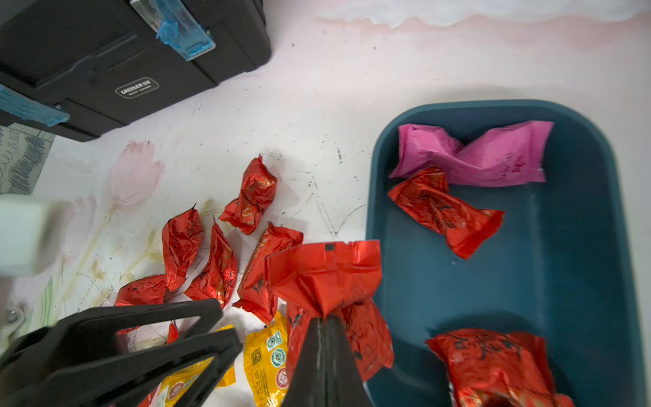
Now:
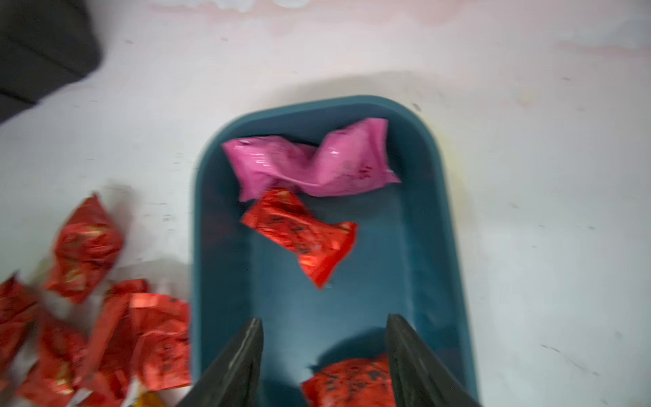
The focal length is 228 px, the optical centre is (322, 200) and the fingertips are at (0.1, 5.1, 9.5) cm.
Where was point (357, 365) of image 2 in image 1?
[487, 333]
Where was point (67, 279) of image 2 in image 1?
[243, 214]
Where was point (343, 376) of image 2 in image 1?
[473, 340]
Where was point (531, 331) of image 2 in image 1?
out of view
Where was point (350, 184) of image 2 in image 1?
[503, 174]
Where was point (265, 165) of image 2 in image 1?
[434, 147]
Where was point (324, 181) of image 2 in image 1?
[487, 166]
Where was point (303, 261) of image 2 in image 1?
[449, 234]
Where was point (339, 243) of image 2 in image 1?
[481, 226]
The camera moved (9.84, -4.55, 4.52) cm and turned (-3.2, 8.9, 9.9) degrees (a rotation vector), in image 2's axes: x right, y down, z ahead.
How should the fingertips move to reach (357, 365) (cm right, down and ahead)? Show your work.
Match in image 1: (487, 333)
Lens distortion: small
With the camera's turn undone = (487, 333) rotated by (3.2, -8.9, -9.9) degrees = (451, 281)
Disparity in x = 451 - 357 = 94 px
Pixels from centre = 451 - 322 = 129 px
Depth = (focal length * move right - pixels from centre * move ahead) / disparity = (228 * 9.84 - 129 * 4.52) / 94 = (2243.52 - 583.08) / 94 = 1660.44 / 94 = 17.7 cm
Right of the camera ~ 2.8 cm
Down from the camera ~ 12.0 cm
Offset = (right, down, depth) - fingertips = (2.8, 12.0, 17.7) - (0.1, 5.1, 9.5) = (2.7, 6.9, 8.2) cm
If I closed now, would that point be between the fingertips? no
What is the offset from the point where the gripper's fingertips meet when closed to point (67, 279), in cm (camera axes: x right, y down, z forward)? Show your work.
Match in image 1: (243, 214)
Lens distortion: small
With the camera's turn undone = (243, 214) rotated by (3.2, -8.9, -9.9) degrees = (204, 219)
Disparity in x = 204 - 67 = 137 px
Pixels from centre = 204 - 322 = -118 px
Depth = (focal length * move right - pixels from centre * move ahead) / disparity = (228 * 9.84 - (-118) * 4.52) / 137 = (2243.52 - (-533.36)) / 137 = 2776.88 / 137 = 20.3 cm
Right of the camera ~ -22.7 cm
Down from the camera ~ 6.6 cm
Offset = (right, down, depth) - fingertips = (-22.7, 6.6, 20.3) - (0.1, 5.1, 9.5) = (-22.8, 1.5, 10.8) cm
If I closed now, would that point be between the fingertips? no
